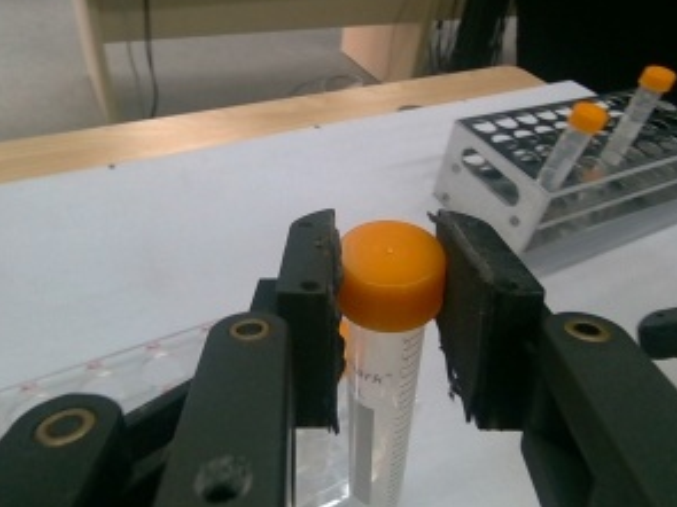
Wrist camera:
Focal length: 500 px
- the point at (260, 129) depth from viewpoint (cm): 52.0
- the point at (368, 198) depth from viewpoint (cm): 42.5
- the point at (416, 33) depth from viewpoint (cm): 180.3
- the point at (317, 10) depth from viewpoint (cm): 158.2
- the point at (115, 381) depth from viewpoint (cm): 19.8
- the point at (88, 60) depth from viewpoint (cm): 162.7
